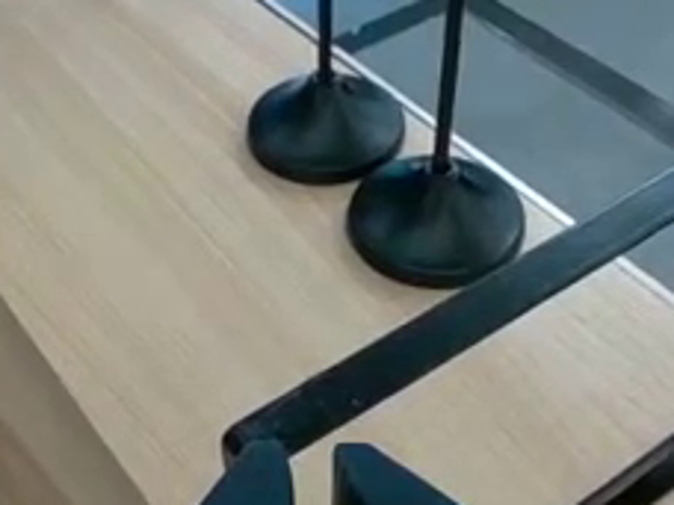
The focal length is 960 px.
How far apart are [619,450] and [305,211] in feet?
0.504

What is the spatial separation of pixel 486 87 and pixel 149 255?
1639 millimetres

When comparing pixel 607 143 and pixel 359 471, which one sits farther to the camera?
pixel 607 143

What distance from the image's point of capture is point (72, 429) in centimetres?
37.4

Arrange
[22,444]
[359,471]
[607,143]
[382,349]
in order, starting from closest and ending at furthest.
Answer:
[359,471]
[382,349]
[22,444]
[607,143]

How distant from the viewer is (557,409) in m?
0.330

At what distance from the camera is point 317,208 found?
15.71 inches

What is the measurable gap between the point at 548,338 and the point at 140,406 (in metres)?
0.146

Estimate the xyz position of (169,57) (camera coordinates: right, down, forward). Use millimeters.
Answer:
(-82, -94, 476)

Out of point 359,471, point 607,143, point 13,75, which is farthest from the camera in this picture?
point 607,143

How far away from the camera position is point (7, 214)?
0.398 m

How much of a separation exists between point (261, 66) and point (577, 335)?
20.5 cm

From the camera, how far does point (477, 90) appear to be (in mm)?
1942

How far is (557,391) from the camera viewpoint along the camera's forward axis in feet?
1.099

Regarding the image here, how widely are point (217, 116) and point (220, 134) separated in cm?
1.4

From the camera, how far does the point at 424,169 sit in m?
0.384

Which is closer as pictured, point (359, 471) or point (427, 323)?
point (359, 471)

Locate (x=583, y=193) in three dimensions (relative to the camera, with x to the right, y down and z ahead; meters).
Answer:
(0.417, -0.097, 1.725)

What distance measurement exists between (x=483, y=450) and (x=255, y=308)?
0.326 ft

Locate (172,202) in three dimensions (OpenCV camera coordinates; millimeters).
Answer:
(-69, -21, 403)

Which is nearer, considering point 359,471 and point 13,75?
point 359,471

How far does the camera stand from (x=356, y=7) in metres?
2.175

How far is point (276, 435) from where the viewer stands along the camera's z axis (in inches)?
6.26
